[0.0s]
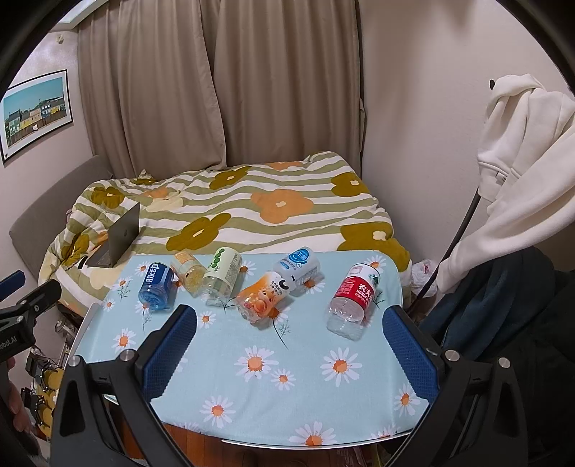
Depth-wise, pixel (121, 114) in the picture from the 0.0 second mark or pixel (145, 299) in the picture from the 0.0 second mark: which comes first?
From the camera's viewpoint, the closer of pixel (121, 114) in the picture from the 0.0 second mark and pixel (145, 299) in the picture from the 0.0 second mark is pixel (145, 299) in the picture from the 0.0 second mark.
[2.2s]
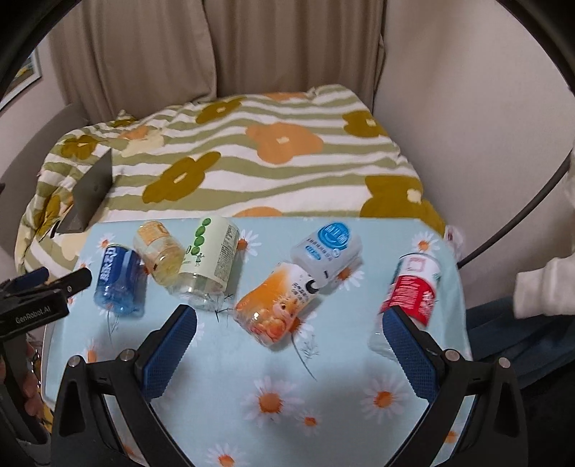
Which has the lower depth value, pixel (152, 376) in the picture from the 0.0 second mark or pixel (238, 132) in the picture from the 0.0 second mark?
Between pixel (152, 376) in the picture from the 0.0 second mark and pixel (238, 132) in the picture from the 0.0 second mark, the one more in the foreground is pixel (152, 376) in the picture from the 0.0 second mark.
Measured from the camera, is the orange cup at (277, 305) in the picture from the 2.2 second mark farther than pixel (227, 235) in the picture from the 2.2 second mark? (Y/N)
N
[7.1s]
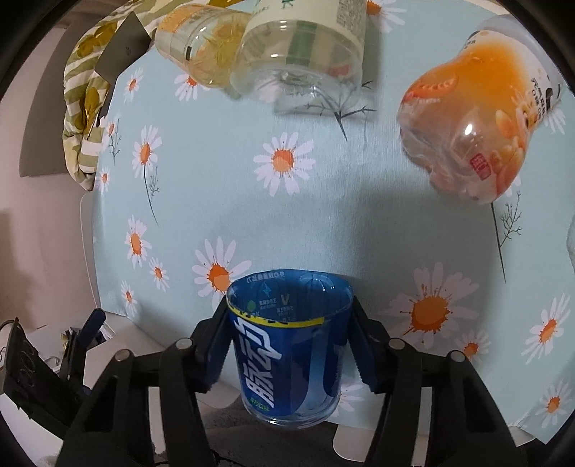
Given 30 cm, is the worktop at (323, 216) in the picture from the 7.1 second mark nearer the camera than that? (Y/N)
Y
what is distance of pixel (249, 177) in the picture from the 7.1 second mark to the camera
The distance between the lens and pixel (249, 177) in the picture from the 7.1 second mark is 14.1 cm.
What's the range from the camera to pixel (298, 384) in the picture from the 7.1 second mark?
The camera's distance to pixel (298, 384) in the picture from the 7.1 second mark comes out to 8.7 cm.
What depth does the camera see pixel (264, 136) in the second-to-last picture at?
The camera's distance to pixel (264, 136) in the second-to-last picture comes out to 77.2 cm.
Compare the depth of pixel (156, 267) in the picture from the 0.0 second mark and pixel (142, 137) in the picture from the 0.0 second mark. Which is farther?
Of pixel (156, 267) in the picture from the 0.0 second mark and pixel (142, 137) in the picture from the 0.0 second mark, the one sitting further away is pixel (142, 137) in the picture from the 0.0 second mark.
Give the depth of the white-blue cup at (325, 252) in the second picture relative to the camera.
The photo places the white-blue cup at (325, 252) in the second picture at a depth of 24.4 cm.
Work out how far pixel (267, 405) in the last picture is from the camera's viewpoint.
Along the camera's viewing axis, pixel (267, 405) in the last picture is 9.2 cm out.
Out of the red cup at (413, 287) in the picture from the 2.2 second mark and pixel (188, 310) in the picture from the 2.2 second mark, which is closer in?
Depth-wise, of the red cup at (413, 287) in the picture from the 2.2 second mark and pixel (188, 310) in the picture from the 2.2 second mark, the nearer is pixel (188, 310) in the picture from the 2.2 second mark.
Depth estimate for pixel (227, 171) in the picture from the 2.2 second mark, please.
The camera is separated from pixel (227, 171) in the picture from the 2.2 second mark by 64.0 cm.
